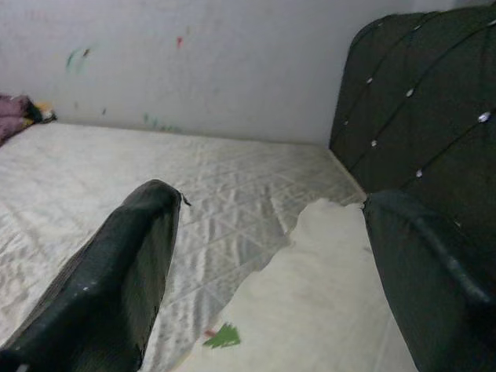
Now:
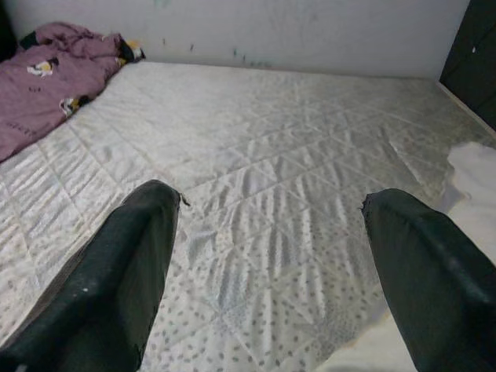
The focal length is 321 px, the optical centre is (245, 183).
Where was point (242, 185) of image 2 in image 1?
hidden
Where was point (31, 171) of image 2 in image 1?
out of view
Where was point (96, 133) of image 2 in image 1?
out of view
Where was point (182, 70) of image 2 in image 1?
[91, 132]
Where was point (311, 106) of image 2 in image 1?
[207, 167]
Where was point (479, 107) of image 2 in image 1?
[352, 169]
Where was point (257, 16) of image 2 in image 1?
[165, 87]
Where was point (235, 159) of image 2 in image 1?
hidden
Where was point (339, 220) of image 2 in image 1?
[196, 273]
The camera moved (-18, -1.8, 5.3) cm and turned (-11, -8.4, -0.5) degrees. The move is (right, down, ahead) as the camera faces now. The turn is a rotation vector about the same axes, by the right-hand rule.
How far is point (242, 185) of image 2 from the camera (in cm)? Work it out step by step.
Match in image 1: hidden, so can't triangulate
Depth by eye ≈ 68.7 cm
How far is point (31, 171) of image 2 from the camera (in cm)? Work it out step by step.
Match in image 1: out of view, so can't triangulate
Depth by eye ≈ 71.4 cm
